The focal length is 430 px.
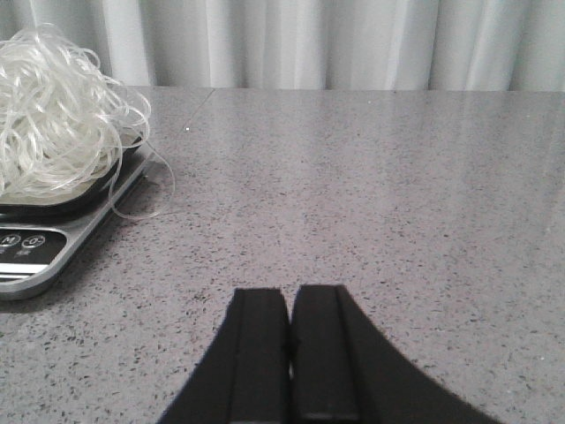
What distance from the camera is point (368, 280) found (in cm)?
25.3

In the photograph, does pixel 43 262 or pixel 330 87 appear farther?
pixel 330 87

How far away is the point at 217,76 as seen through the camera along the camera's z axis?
2.206 ft

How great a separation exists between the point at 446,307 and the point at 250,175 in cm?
20.7

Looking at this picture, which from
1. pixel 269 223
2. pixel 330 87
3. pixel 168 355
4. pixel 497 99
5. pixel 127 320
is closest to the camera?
pixel 168 355

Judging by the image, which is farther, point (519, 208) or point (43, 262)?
point (519, 208)

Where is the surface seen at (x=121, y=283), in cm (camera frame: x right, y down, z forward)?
(-9.1, 4.7, 25.0)

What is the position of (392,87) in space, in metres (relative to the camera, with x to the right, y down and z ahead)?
(0.173, -0.176, 0.669)

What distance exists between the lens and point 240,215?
320mm

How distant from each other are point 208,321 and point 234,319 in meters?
0.137

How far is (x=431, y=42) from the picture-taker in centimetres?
64.5

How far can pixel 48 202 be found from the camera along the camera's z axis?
0.264 metres

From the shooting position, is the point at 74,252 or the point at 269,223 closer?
the point at 74,252

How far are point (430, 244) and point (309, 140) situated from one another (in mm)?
210

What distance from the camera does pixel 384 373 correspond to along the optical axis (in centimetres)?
7.3

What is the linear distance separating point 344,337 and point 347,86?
0.644 m

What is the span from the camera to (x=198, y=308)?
0.232 m

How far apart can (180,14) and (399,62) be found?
1.095 ft

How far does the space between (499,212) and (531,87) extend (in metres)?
0.445

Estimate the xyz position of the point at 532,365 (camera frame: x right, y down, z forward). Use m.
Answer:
(0.115, 0.074, 0.199)

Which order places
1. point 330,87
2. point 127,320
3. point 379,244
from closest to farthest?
point 127,320 < point 379,244 < point 330,87

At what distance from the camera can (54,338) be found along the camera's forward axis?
21.4cm

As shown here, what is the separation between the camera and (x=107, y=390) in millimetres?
188
